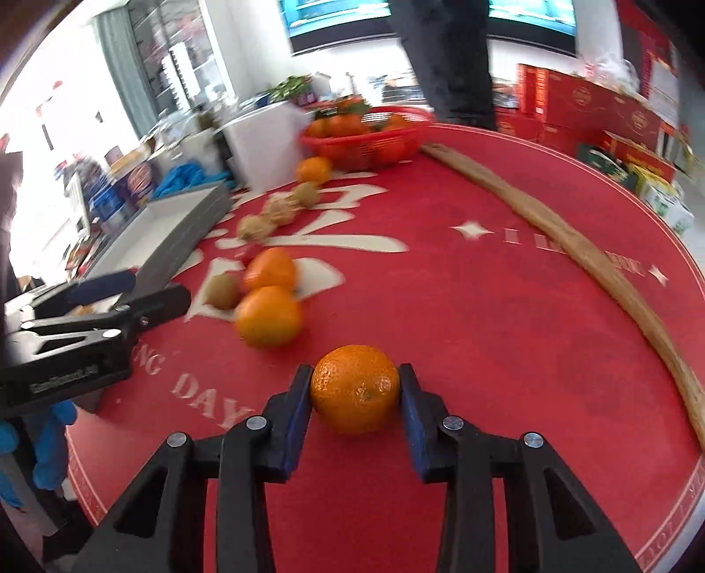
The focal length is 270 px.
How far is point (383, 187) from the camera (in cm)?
25.2
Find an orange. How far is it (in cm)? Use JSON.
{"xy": [356, 388], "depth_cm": 9.6}
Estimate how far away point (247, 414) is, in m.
0.129
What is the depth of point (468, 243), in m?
0.181
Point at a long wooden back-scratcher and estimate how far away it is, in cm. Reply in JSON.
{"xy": [578, 247], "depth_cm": 14.8}
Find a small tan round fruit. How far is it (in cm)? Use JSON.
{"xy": [224, 293], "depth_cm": 16.9}
